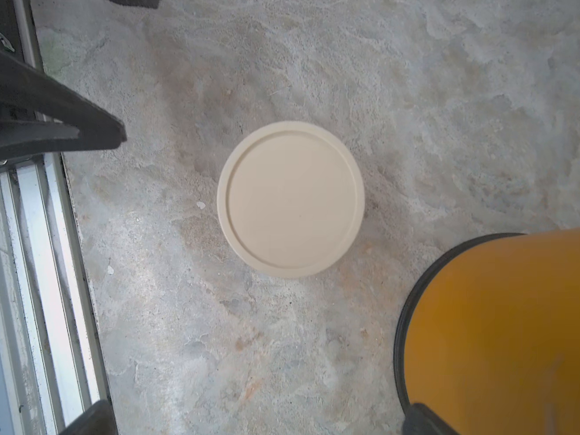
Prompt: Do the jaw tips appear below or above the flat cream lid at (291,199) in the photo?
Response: In the photo, the jaw tips are below the flat cream lid at (291,199).

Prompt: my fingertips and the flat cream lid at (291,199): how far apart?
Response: It measures 0.100 meters.

